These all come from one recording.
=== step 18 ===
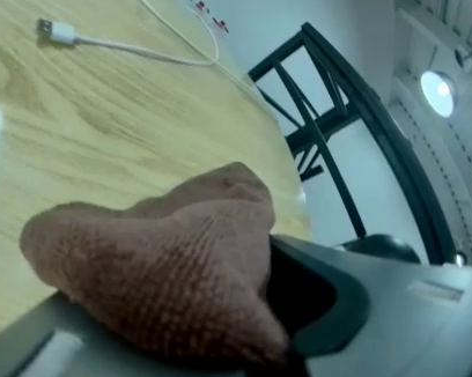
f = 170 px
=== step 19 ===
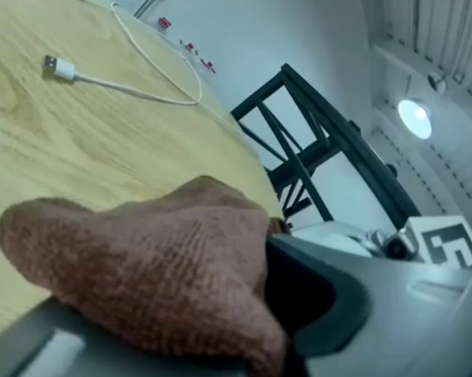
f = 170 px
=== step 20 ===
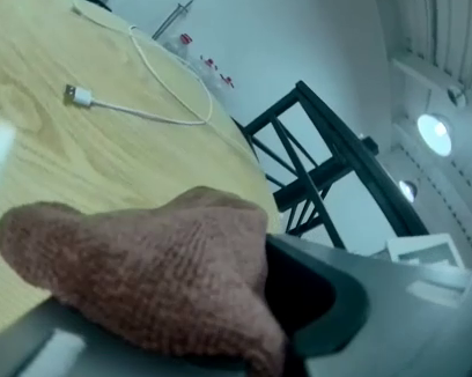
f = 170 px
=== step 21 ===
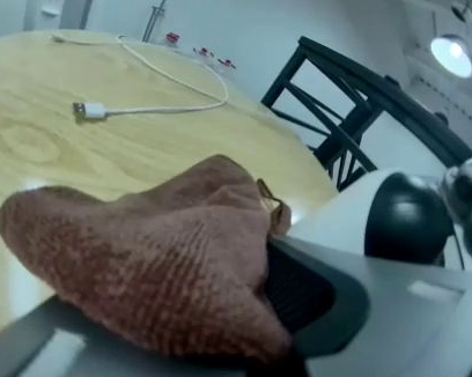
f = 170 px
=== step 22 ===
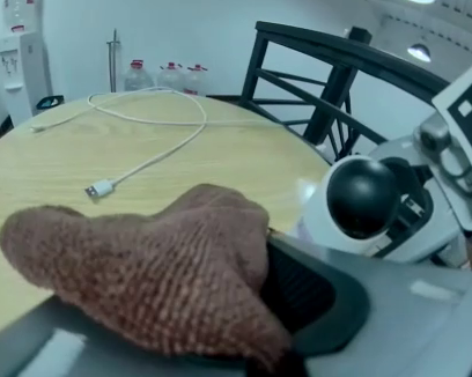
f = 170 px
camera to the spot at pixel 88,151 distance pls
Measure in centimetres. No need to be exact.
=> About 19 cm.
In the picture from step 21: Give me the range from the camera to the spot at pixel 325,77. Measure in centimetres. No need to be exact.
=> About 190 cm.
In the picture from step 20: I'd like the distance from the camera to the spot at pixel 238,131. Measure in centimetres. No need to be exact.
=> About 41 cm.
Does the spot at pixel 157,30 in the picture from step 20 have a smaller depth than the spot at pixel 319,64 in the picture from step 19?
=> Yes.
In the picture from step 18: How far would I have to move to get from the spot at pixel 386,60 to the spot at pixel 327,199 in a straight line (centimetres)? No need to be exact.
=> About 317 cm.
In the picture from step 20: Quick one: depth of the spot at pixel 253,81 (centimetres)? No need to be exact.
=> About 172 cm.
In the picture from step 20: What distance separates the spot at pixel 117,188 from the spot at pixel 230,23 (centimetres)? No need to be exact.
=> About 187 cm.
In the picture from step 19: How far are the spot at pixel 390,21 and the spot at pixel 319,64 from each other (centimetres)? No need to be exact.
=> About 124 cm.
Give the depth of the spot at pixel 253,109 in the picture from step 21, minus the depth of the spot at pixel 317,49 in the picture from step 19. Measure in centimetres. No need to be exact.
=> -125 cm.
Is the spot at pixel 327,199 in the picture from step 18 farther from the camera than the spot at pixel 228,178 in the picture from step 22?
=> Yes.
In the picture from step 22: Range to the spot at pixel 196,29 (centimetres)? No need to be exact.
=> About 123 cm.
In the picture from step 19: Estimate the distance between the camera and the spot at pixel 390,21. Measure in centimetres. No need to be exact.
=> About 108 cm.
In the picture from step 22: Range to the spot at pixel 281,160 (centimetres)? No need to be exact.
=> About 28 cm.
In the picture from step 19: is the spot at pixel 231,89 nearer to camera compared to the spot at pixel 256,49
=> No.
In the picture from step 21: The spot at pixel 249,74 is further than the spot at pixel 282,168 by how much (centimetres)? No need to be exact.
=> About 148 cm.
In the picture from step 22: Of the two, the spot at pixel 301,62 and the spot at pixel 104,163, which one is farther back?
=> The spot at pixel 301,62.
